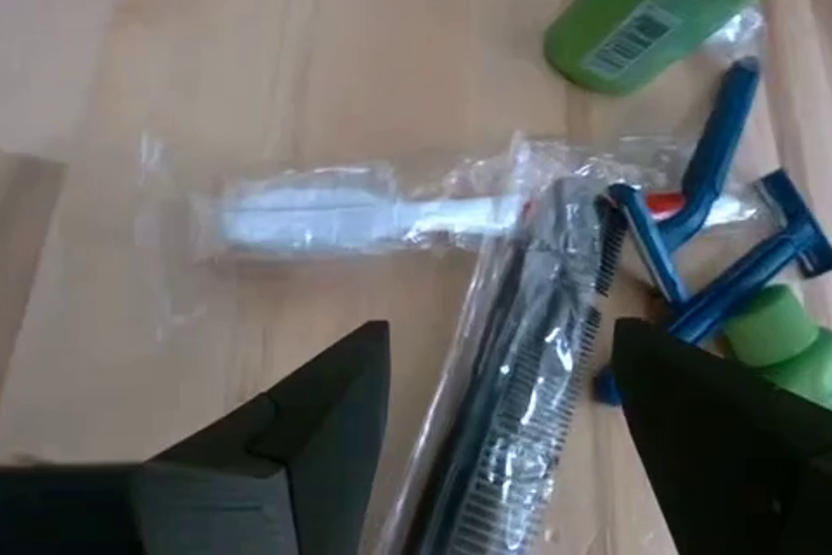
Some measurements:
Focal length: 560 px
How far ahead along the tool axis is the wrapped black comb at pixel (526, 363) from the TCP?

0.014 meters.

